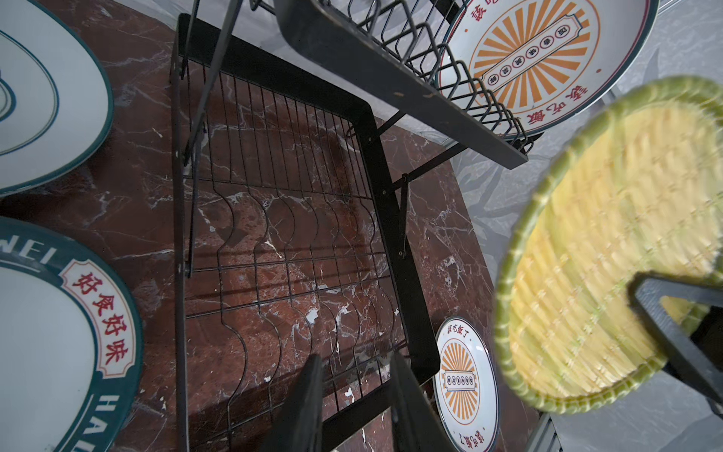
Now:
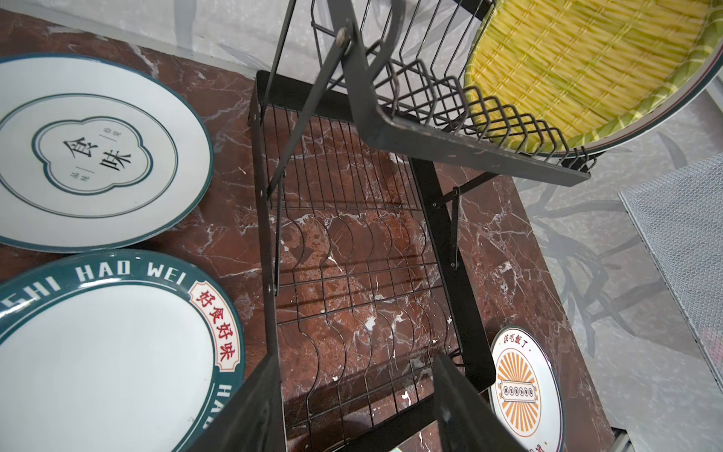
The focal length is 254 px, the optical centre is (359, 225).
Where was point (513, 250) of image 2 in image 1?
[456, 246]
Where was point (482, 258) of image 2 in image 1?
[428, 252]
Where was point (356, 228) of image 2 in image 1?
[300, 212]
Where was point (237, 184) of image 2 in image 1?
[148, 147]
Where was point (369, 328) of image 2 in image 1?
[311, 320]
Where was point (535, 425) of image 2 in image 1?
[475, 412]
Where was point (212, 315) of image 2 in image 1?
[97, 305]
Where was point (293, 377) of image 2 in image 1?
[212, 380]
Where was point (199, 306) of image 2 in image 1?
[76, 292]
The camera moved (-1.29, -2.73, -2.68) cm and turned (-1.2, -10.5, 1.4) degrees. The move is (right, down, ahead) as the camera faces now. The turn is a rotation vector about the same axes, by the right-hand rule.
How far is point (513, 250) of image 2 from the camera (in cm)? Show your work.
Match in image 1: (456, 246)
Lens distortion: small
Corrected for the turn = (456, 246) rotated by (1.2, 10.5, -1.4) degrees = (514, 239)
Disparity in y = 239 - 250 = -11 px
Pixels from centre = 239 - 225 = 14 px
Depth = (focal length × move down - pixels from centre × move ahead) / disparity = (254 × (-2.73) - 14 × (-2.68)) / (-11) = (-693.42 - (-37.52)) / (-11) = -655.9 / (-11) = 59.6 cm
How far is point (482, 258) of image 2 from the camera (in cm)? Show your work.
Match in image 1: (428, 252)
Lens distortion: small
Corrected for the turn = (428, 252) rotated by (1.2, 10.5, -1.4) degrees = (482, 246)
Disparity in y = 246 - 258 = -12 px
Pixels from centre = 246 - 225 = 21 px
Depth = (focal length × move down - pixels from centre × move ahead) / disparity = (254 × (-2.73) - 21 × (-2.68)) / (-12) = (-693.42 - (-56.28)) / (-12) = -637.14 / (-12) = 53.1 cm
